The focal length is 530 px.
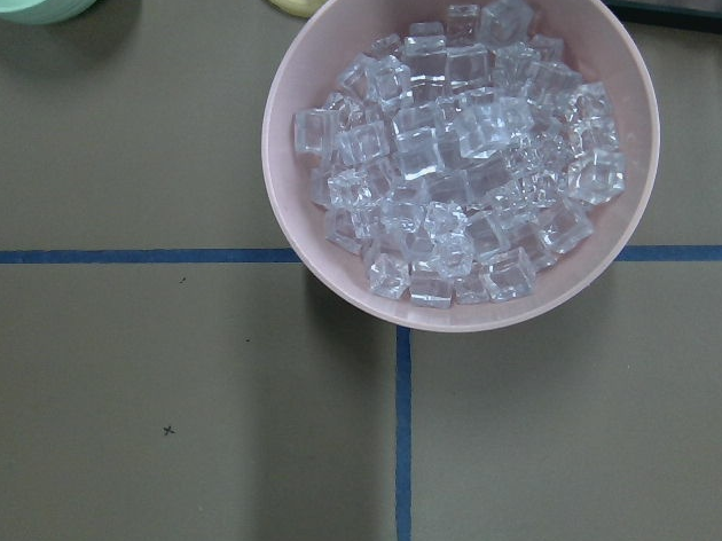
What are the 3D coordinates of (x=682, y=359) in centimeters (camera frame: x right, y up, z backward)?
(20.9, -5.8, -34.3)

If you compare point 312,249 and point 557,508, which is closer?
point 312,249

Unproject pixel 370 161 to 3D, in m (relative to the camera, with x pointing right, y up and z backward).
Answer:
(0.006, 0.066, -0.317)

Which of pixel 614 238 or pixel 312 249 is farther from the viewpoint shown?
pixel 312 249

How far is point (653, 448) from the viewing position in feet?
1.120

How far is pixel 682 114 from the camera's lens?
1.163ft

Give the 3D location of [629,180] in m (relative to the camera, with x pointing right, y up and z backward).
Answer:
(0.142, 0.048, -0.279)

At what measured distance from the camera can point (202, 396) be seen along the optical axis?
1.241ft

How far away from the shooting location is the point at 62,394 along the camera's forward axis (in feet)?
1.281

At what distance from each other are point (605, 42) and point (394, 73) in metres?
0.116

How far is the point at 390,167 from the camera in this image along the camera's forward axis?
0.313 m

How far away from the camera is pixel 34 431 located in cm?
39.1

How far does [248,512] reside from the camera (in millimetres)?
368

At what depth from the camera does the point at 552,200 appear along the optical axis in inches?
11.89

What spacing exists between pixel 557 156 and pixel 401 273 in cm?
11.1

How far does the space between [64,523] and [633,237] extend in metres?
0.447

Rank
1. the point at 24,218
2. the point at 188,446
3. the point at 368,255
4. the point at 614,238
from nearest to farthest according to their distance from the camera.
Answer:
1. the point at 614,238
2. the point at 368,255
3. the point at 188,446
4. the point at 24,218

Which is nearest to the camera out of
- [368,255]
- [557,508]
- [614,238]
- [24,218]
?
[614,238]

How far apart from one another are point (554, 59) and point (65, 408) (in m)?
0.405

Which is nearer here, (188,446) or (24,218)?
(188,446)

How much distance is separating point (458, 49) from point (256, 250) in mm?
190

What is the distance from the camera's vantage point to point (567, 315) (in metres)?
0.353

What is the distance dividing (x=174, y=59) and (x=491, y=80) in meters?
0.240
